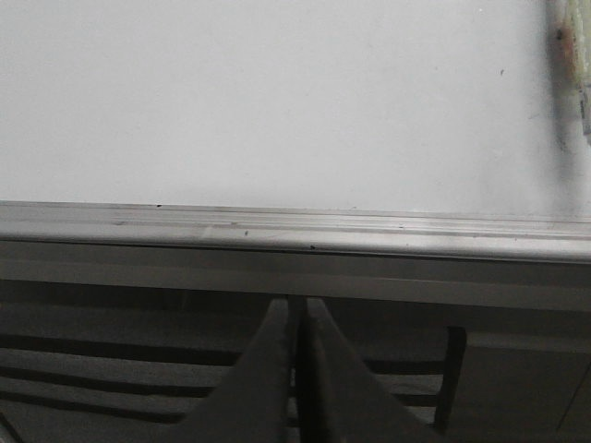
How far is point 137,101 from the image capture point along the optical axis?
24.7 cm

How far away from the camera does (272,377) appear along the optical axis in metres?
0.077

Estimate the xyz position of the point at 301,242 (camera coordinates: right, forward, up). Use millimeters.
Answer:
(3, 229, -20)

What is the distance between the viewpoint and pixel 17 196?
0.837 feet

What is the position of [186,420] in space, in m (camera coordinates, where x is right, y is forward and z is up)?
(-0.015, 0.065, -0.031)

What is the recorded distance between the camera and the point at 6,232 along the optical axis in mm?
251

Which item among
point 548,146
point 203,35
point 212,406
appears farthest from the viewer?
point 203,35

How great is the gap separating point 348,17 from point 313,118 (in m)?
0.054

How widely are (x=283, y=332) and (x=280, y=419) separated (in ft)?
0.092

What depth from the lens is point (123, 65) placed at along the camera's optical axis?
24.8cm

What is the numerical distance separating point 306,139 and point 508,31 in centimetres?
11.0

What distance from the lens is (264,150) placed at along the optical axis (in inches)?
9.31

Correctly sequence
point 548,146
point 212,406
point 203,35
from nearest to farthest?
1. point 212,406
2. point 548,146
3. point 203,35

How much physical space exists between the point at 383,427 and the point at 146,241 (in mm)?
199

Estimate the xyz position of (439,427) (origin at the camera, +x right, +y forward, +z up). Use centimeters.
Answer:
(11.5, 36.9, -18.1)

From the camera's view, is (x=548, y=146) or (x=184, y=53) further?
(x=184, y=53)

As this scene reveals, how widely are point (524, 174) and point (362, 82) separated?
0.090m

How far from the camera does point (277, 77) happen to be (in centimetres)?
23.6

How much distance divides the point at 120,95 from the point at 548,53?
0.714ft

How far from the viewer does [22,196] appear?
0.255 m

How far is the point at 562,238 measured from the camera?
21.3cm

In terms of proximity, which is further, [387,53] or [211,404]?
[387,53]
